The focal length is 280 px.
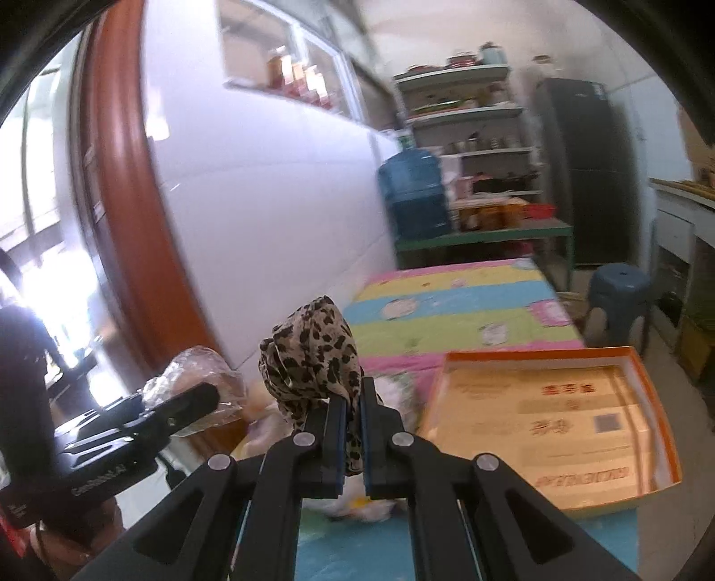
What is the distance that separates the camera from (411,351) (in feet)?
1.524

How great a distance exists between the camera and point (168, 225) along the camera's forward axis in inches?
11.70

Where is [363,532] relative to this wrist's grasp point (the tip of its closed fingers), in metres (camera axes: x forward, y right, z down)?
(0.074, 0.008, 0.176)

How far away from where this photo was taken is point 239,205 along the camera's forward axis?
41.8 centimetres

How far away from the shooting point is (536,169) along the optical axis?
5.164 ft

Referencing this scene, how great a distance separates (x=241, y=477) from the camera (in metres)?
0.064

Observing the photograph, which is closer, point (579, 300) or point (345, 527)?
point (345, 527)

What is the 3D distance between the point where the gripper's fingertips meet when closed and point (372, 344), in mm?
392

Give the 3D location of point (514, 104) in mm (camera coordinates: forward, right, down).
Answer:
(1395, 1247, -1617)

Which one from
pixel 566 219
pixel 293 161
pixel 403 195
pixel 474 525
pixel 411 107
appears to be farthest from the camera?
pixel 411 107

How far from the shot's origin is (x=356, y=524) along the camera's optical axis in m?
0.212

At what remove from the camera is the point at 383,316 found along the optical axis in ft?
2.028

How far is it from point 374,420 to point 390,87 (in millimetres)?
2664

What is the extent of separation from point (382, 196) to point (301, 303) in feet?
2.505

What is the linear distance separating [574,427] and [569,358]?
0.380 ft

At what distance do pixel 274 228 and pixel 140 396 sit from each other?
418mm

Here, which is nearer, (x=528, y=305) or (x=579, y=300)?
(x=528, y=305)

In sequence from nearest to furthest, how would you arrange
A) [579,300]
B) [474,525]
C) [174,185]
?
[474,525] < [174,185] < [579,300]

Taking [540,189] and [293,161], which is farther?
[540,189]

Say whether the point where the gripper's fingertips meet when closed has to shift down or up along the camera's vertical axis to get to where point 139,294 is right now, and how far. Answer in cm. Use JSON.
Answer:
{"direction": "up", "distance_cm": 5.9}

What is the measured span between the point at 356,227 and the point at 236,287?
531 millimetres

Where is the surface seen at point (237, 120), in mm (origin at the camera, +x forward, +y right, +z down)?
(395, -221, -364)

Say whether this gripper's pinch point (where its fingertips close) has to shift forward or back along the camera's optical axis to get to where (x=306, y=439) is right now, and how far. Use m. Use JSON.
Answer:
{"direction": "back", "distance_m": 0.053}

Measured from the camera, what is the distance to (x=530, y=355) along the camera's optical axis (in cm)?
32.2

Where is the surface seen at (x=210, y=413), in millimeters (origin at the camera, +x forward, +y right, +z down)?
(143, -88, 62)

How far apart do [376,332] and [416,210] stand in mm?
810

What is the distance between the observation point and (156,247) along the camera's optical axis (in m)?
0.281
